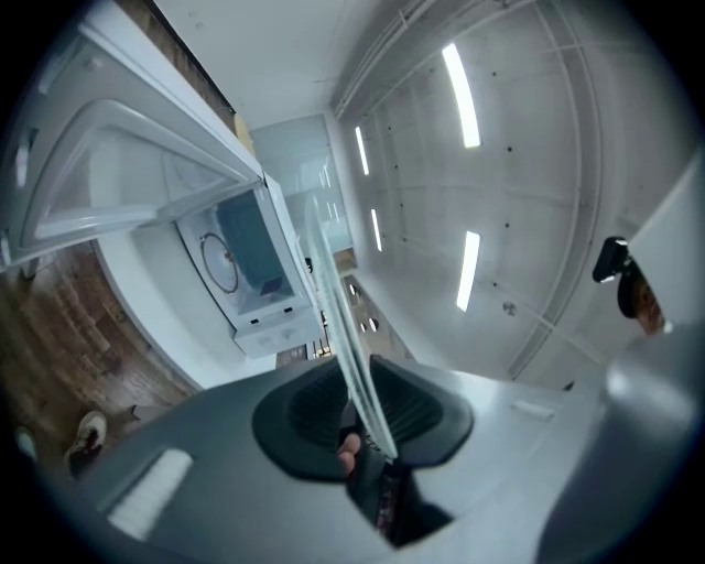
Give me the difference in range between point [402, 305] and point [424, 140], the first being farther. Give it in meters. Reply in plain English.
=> by 1.33 metres
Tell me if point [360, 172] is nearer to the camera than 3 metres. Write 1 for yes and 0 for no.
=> 0
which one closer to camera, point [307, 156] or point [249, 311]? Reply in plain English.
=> Going with point [249, 311].
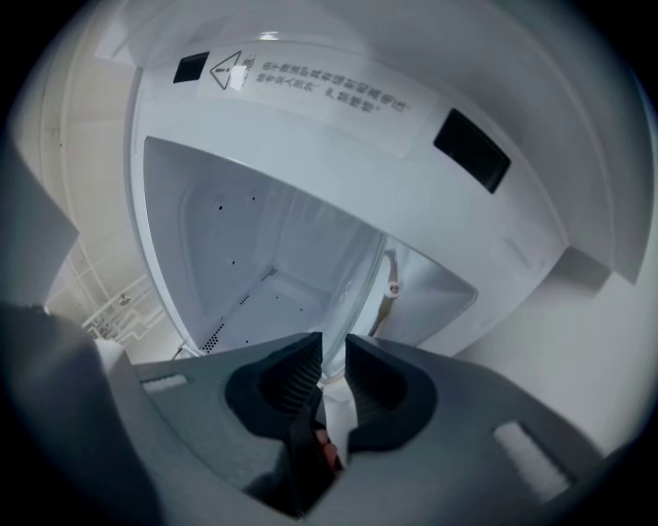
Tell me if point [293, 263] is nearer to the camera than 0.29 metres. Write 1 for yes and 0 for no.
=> 0
